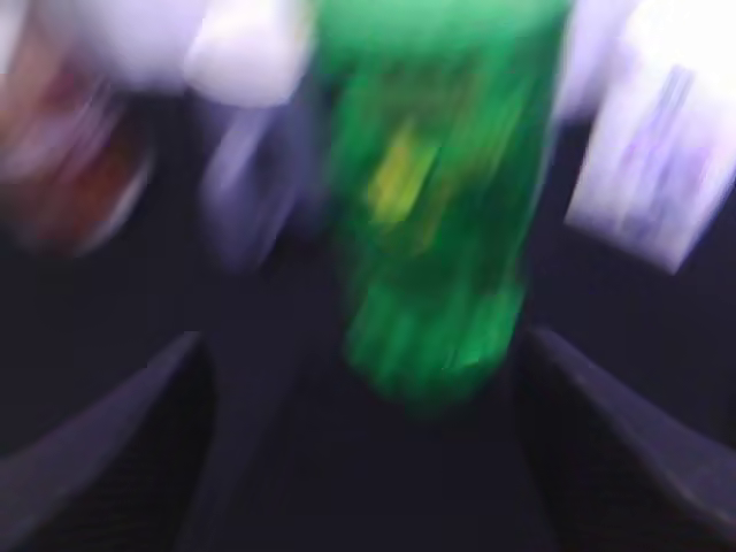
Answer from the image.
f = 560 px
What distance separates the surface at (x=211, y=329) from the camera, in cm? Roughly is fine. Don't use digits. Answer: twenty-eight centimetres
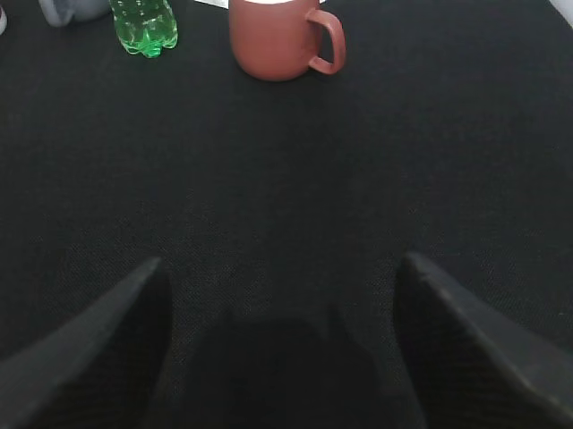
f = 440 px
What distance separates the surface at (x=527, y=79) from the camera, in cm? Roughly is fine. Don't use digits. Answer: thirty-four centimetres
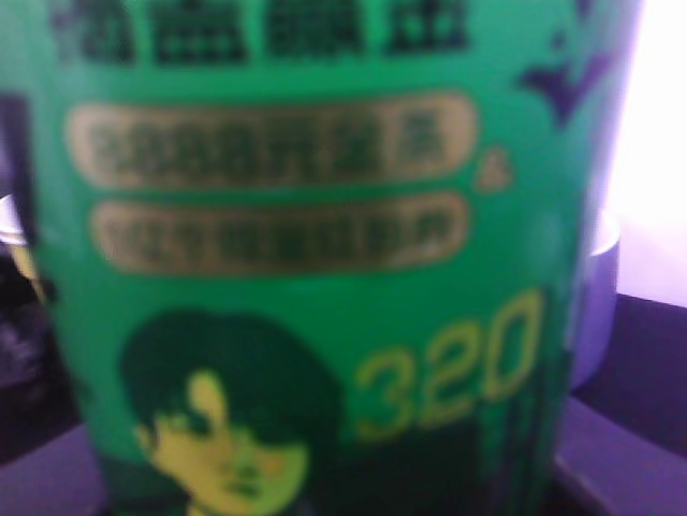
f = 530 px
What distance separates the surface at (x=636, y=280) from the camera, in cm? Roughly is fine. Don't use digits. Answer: thirty-seven centimetres
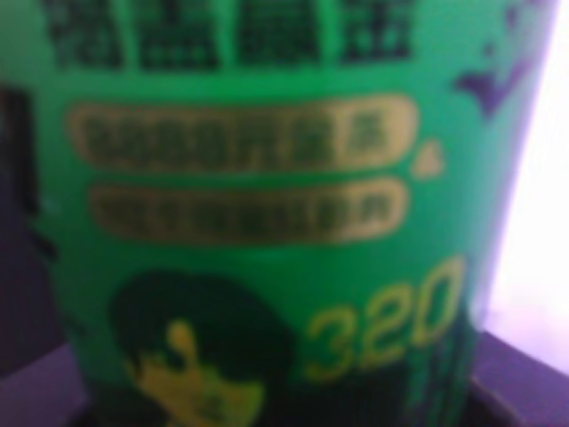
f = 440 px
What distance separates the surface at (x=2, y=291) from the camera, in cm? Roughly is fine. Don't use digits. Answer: twenty-four centimetres
